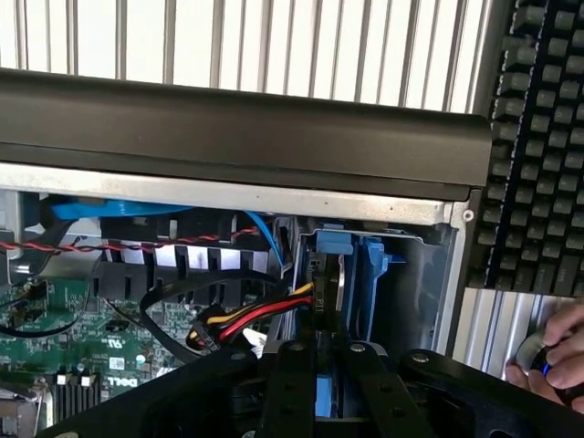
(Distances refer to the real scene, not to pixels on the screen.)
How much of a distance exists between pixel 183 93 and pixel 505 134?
25.6 cm

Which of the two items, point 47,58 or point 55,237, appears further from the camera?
point 47,58

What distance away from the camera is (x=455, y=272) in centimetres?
15.9

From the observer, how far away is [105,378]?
0.326 metres

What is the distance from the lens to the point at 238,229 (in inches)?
8.57

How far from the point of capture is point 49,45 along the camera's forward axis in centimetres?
29.8

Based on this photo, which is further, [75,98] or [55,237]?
[55,237]

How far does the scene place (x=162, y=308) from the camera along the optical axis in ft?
1.037

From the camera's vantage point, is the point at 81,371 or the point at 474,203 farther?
the point at 81,371

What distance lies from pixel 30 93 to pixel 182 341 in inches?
9.46

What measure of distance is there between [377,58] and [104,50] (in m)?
0.233

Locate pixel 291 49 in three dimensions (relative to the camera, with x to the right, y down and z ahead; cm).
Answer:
(0.0, -14.9, 30.8)

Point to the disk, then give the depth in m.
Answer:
[331, 300], 0.177 m

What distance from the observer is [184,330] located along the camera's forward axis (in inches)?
12.61

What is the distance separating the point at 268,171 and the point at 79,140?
7.6 centimetres

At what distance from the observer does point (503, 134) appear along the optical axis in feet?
0.933

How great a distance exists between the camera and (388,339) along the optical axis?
22.8 cm

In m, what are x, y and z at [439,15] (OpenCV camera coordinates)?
(0.127, -0.179, 0.306)

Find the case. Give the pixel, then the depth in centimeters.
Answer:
(237, 137), 14.3 centimeters
